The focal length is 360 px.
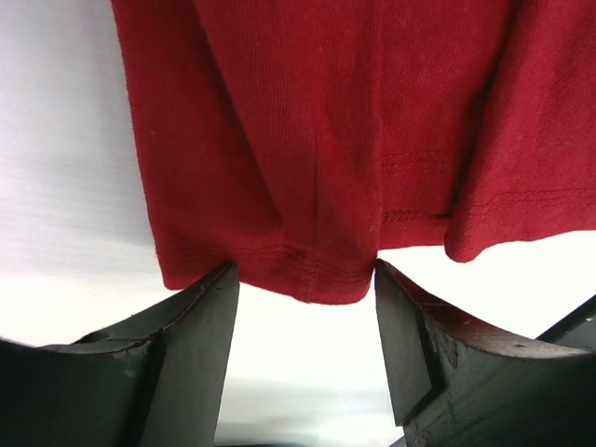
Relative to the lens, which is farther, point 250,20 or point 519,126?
point 519,126

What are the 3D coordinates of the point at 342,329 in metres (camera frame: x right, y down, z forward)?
(0.022, 0.059, 0.203)

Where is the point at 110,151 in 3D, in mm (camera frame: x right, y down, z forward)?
(-60, -23, 113)

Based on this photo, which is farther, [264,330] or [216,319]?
[264,330]

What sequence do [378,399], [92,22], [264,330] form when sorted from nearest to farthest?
[92,22], [264,330], [378,399]

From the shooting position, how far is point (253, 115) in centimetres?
10.3

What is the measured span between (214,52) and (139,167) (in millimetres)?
43

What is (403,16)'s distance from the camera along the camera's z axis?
0.095 metres

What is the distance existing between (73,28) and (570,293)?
0.258 meters

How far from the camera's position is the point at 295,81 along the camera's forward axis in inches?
3.86

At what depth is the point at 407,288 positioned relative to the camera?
0.362ft

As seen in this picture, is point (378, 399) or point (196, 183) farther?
point (378, 399)

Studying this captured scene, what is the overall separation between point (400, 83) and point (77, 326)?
0.575 feet

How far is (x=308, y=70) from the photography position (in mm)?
99

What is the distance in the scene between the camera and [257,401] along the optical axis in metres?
0.255

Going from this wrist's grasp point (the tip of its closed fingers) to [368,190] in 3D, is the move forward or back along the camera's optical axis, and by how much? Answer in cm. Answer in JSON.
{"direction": "back", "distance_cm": 2.5}

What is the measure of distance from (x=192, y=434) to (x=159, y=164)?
0.249ft

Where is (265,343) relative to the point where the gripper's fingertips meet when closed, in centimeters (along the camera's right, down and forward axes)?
(-2.2, 4.7, 5.3)

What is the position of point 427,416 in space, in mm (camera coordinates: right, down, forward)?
(29, 44, 83)

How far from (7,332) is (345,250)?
162 mm

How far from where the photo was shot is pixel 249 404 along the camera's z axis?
257mm

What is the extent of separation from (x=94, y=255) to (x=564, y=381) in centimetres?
15.0

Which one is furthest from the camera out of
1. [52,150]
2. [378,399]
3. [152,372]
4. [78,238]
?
[378,399]

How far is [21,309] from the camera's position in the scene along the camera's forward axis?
15.8 cm

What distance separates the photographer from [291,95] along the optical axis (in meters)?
0.100

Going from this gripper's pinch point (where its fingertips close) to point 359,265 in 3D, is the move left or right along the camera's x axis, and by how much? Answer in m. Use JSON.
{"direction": "right", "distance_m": 0.021}

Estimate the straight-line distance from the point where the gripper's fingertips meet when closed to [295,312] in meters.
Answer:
0.044
